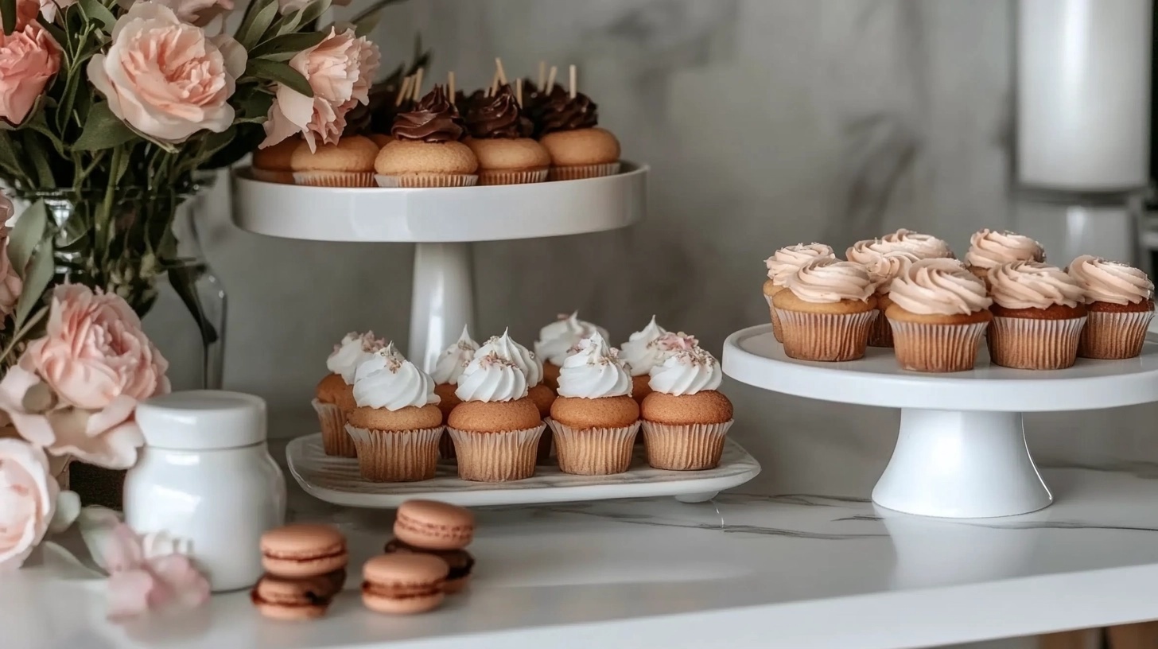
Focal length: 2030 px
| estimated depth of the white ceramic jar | 1.2 meters |
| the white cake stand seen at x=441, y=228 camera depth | 1.4 meters |
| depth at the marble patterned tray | 1.3 meters |
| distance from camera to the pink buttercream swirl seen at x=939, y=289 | 1.3 meters |
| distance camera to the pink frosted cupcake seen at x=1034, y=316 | 1.3 meters |
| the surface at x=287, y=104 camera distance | 1.3 meters |
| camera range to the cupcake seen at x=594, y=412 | 1.4 meters |
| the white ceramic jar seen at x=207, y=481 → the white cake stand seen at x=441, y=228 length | 0.3 meters |
